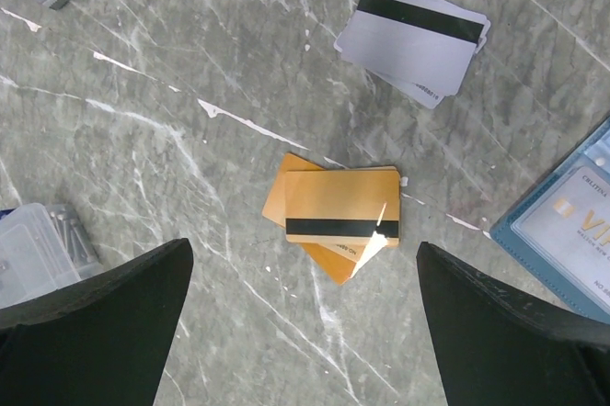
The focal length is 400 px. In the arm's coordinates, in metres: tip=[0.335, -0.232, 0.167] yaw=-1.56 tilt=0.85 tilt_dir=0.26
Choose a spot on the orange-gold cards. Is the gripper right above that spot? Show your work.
Orange-gold cards: pixel (339, 206)
Where the gripper would land: (366, 214)
Offset right in the image ≈ -0.019 m
Offset up in the image ≈ 0.005 m
Image right, in the arm's axes = (cos(yaw), sin(yaw)) = (cos(-1.56), sin(-1.56)) = (0.011, -1.000)
Image up, in the arm's axes = (-sin(yaw), cos(yaw)) = (1.000, 0.011)
Move = offset right * image right + offset up * image up = -0.019 * (0.011, -1.000) + 0.005 * (1.000, 0.011) = (0.005, 0.019) m
Target = tip + move = (0.335, -0.232) + (0.005, 0.019) = (0.340, -0.213) m
Distance to move = sqrt(0.005^2 + 0.019^2) = 0.01965 m
Lined up (within 0.02 m)? 0.01965 < 0.02, so yes
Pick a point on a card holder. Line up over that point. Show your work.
Card holder: pixel (500, 232)
Where the gripper would land: (366, 214)
Offset right in the image ≈ 0.093 m
Offset up in the image ≈ -0.010 m
Image right, in the arm's axes = (cos(yaw), sin(yaw)) = (cos(-1.56), sin(-1.56)) = (0.011, -1.000)
Image up, in the arm's axes = (-sin(yaw), cos(yaw)) = (1.000, 0.011)
Move = offset right * image right + offset up * image up = 0.093 * (0.011, -1.000) + (-0.010) * (1.000, 0.011) = (-0.009, -0.093) m
Target = tip + move = (0.335, -0.232) + (-0.009, -0.093) = (0.326, -0.325) m
Distance to move = sqrt((-0.009)^2 + (-0.093)^2) = 0.093 m
Already lined up (within 0.02 m)? 0.093 >= 0.02, so no
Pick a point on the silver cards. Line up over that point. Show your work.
Silver cards: pixel (413, 36)
Where the gripper would land: (366, 214)
Offset right in the image ≈ 0.031 m
Offset up in the image ≈ 0.124 m
Image right, in the arm's axes = (cos(yaw), sin(yaw)) = (cos(-1.56), sin(-1.56)) = (0.011, -1.000)
Image up, in the arm's axes = (-sin(yaw), cos(yaw)) = (1.000, 0.011)
Move = offset right * image right + offset up * image up = 0.031 * (0.011, -1.000) + 0.124 * (1.000, 0.011) = (0.124, -0.030) m
Target = tip + move = (0.335, -0.232) + (0.124, -0.030) = (0.459, -0.262) m
Distance to move = sqrt(0.124^2 + (-0.030)^2) = 0.128 m
Already lined up (within 0.02 m)? 0.128 >= 0.02, so no
